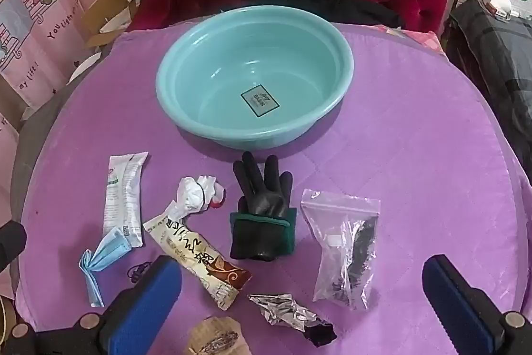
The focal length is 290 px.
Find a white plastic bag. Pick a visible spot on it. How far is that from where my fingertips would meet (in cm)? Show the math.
Where the fingertips would meet: at (306, 253), depth ≈ 12.9 cm
White plastic bag: at (342, 221), depth ≈ 34.8 cm
Ahead = object depth − fingertip depth = 34.8 − 12.9 = 21.9 cm
Right of the fingertips ≈ 4.5 cm
Down from the fingertips ≈ 2.2 cm
Distance = √(ahead² + right² + down²) = √(21.9² + 4.5² + 2.2²) = 22.5 cm
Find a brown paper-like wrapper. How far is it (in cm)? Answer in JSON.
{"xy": [218, 350], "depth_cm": 25.7}
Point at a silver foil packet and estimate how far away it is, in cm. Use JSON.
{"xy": [281, 309], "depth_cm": 29.6}
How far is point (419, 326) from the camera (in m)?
0.296
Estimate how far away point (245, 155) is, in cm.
38.4
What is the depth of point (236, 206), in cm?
37.1
